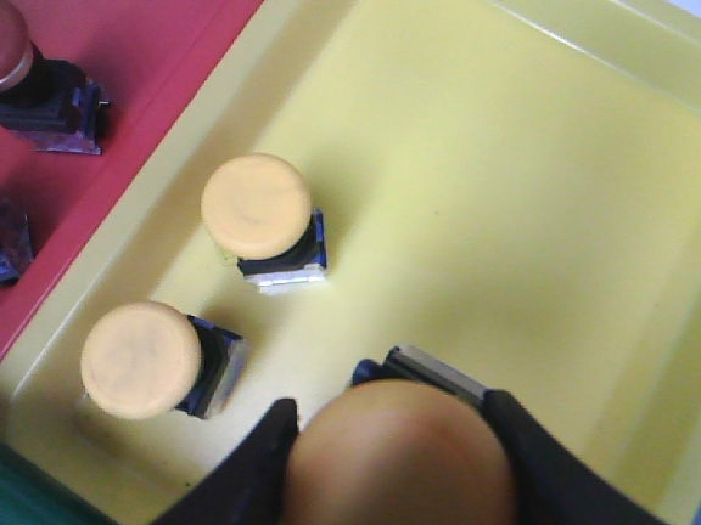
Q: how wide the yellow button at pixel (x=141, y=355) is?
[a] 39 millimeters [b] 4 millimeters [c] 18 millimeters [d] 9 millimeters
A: a
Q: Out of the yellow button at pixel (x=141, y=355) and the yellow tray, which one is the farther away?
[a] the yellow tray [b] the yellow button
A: a
